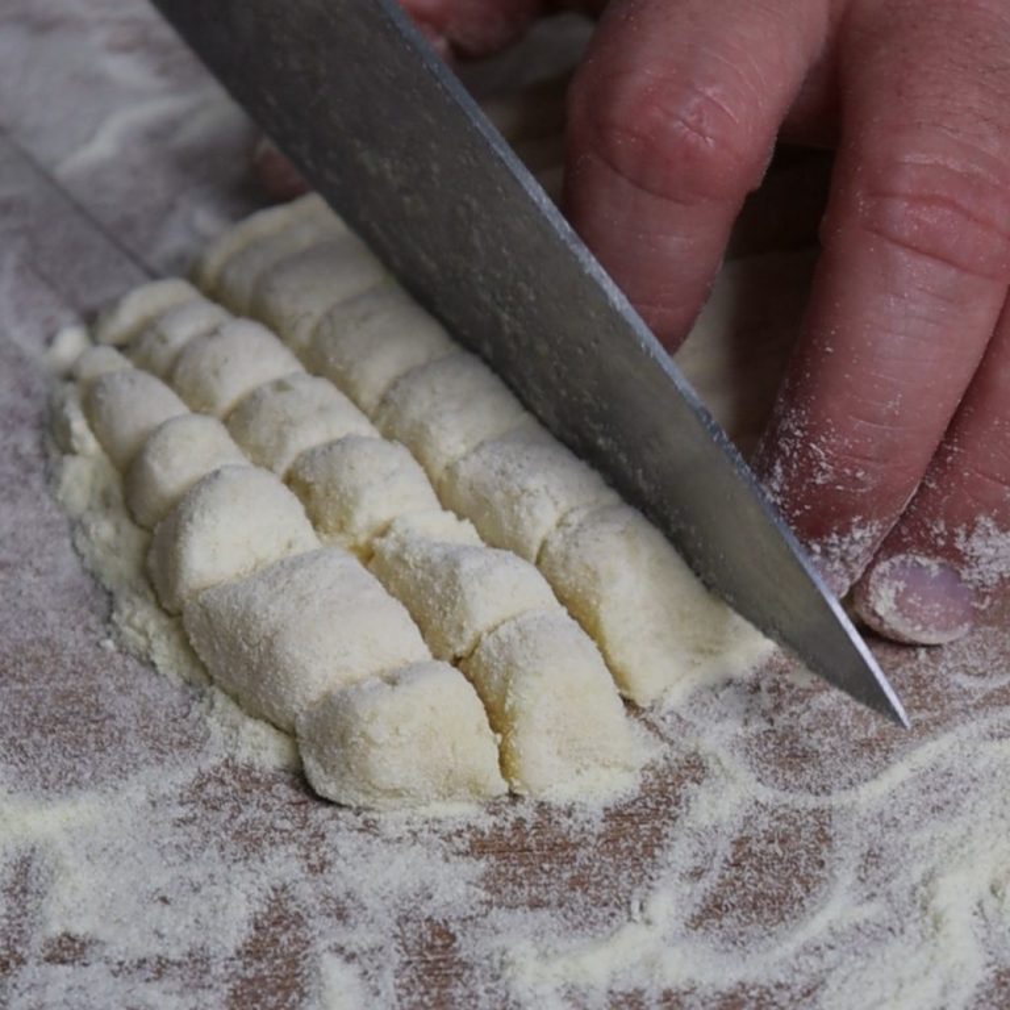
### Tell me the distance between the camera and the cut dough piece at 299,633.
Approx. 10.6 inches

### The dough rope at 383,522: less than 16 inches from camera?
Yes

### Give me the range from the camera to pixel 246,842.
Approx. 10.4 inches

